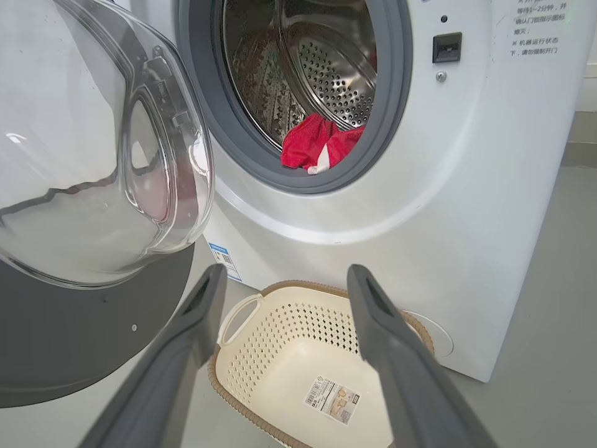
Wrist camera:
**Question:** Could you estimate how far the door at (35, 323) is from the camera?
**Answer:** 20.9 centimetres

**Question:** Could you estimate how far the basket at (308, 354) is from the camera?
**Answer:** 54.6 centimetres

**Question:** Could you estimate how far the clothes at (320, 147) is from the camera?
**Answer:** 47.2 centimetres

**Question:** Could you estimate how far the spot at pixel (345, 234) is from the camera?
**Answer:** 43.7 centimetres

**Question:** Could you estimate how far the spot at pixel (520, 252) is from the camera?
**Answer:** 30.4 centimetres

